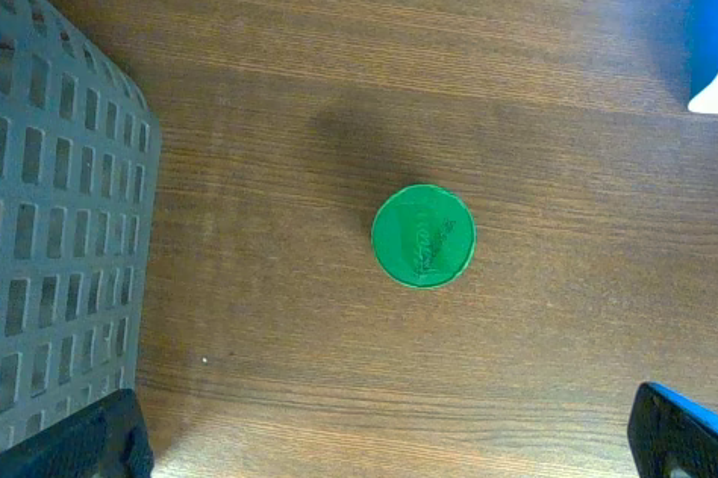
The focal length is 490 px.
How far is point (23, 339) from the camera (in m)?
0.250
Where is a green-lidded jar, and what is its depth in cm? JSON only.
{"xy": [423, 235], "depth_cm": 31.1}
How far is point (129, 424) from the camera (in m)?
0.091
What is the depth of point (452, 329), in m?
0.391
